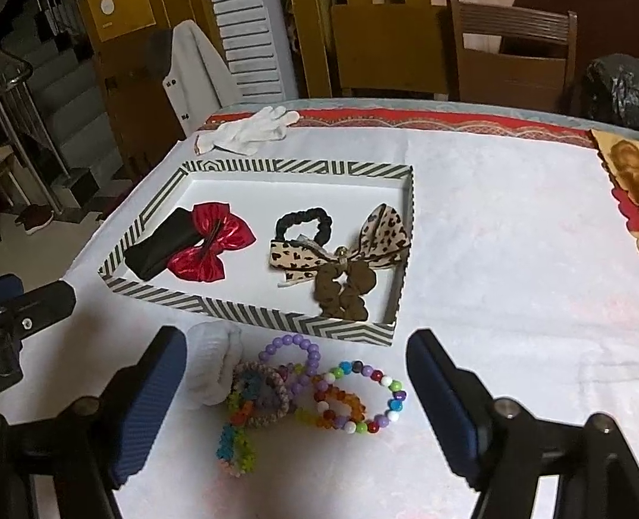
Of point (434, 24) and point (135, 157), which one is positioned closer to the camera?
point (434, 24)

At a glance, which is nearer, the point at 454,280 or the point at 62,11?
the point at 454,280

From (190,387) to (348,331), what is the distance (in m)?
0.14

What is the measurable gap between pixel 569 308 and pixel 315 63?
3.503 feet

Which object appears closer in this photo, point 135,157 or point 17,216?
point 135,157

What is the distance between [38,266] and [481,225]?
7.099ft

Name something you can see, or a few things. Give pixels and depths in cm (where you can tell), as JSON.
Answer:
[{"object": "black band", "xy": [155, 250]}, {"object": "leopard bow", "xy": [369, 241], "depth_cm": 34.8}, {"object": "white knitted band", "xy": [215, 366]}, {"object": "table", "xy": [518, 259], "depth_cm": 35.6}, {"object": "brown scrunchie", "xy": [348, 291], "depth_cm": 33.3}, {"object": "striped tray", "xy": [250, 315], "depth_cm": 32.4}]

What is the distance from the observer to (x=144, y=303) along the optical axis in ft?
1.23

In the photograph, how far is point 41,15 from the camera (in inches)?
84.91

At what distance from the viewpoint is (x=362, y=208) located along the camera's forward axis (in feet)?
1.43

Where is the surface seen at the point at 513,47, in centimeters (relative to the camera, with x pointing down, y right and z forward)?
(-66.7, 64.6, 90.9)

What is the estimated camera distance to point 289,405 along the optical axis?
281 millimetres

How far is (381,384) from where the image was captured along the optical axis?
288mm

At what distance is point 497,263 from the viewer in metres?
0.36

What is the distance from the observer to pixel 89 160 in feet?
6.96

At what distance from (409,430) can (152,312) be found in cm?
28.5

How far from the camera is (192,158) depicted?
0.59 meters

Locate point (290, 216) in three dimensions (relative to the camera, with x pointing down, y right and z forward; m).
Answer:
(-0.050, -0.034, 0.423)
